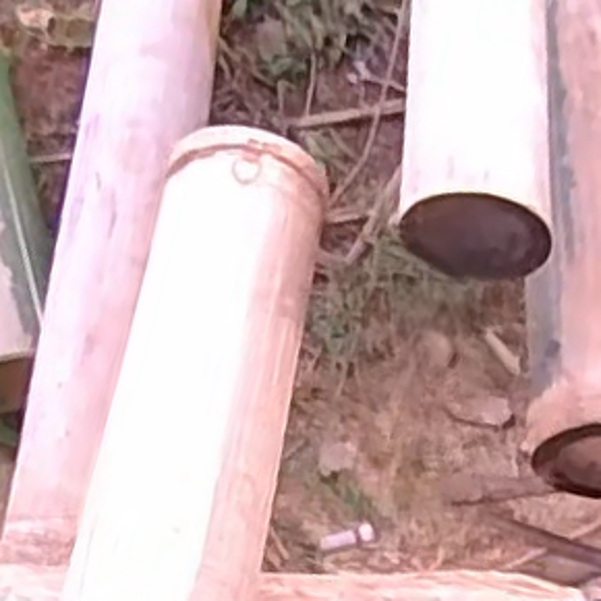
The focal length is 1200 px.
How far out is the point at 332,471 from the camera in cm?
71.6

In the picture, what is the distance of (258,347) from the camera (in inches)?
19.93

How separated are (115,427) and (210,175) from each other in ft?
0.399

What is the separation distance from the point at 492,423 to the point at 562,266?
5.58 inches

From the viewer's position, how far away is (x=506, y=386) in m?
0.742

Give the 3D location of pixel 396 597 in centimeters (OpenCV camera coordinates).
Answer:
(4.3, 13.3, 53.4)

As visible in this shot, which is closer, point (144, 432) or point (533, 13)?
point (144, 432)

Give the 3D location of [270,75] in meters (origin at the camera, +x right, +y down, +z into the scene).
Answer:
(-0.022, -0.163, 0.867)

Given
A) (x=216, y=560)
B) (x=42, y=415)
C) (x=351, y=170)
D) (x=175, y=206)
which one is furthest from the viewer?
(x=351, y=170)

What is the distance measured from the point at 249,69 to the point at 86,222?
23.3 centimetres

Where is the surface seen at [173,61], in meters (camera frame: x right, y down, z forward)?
(-0.078, -0.147, 0.739)

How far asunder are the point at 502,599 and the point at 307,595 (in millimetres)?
89

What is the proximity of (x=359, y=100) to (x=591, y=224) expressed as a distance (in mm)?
276

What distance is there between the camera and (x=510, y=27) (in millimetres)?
537

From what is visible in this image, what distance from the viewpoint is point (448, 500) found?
702mm

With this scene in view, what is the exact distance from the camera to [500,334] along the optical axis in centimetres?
76.0

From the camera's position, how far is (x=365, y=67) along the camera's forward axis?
0.869 m

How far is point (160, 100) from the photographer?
72.5cm

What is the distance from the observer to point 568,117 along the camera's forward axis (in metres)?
0.664

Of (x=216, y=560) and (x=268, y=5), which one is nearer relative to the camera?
(x=216, y=560)

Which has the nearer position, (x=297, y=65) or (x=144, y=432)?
(x=144, y=432)

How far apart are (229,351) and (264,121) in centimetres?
36.7

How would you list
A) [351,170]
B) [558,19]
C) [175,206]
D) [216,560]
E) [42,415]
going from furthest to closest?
[351,170], [558,19], [42,415], [175,206], [216,560]
